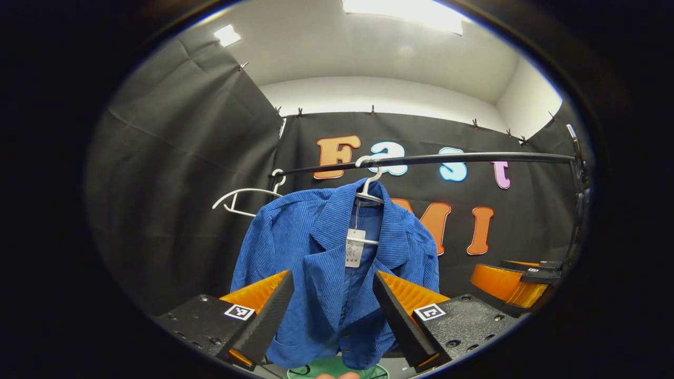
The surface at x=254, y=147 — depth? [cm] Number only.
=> 87.7
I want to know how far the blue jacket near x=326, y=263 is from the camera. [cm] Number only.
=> 25.5
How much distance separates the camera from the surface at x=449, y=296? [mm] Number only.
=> 576
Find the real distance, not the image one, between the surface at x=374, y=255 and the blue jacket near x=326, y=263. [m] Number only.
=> 0.105
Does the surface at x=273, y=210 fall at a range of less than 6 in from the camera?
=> no
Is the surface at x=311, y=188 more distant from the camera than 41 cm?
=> yes
